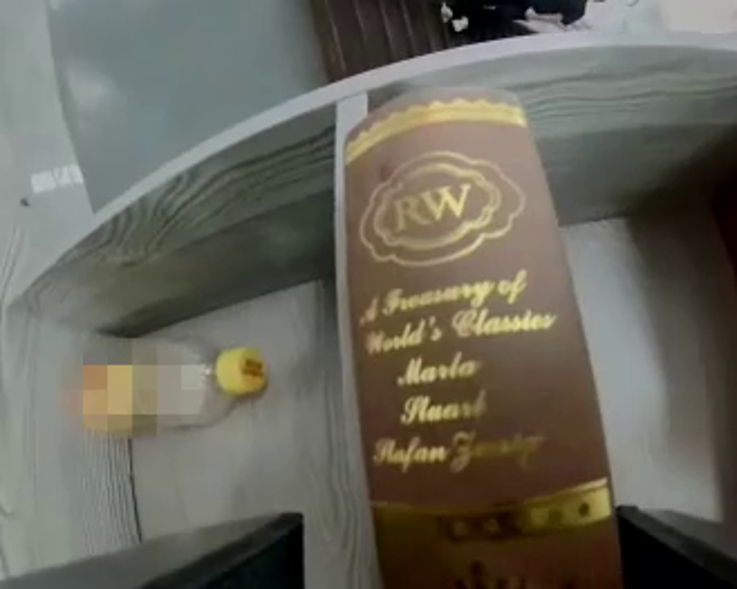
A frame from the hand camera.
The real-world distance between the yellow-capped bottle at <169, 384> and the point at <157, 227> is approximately 111 mm.
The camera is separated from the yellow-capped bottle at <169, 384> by 227 mm.
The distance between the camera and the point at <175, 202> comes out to 164 mm.
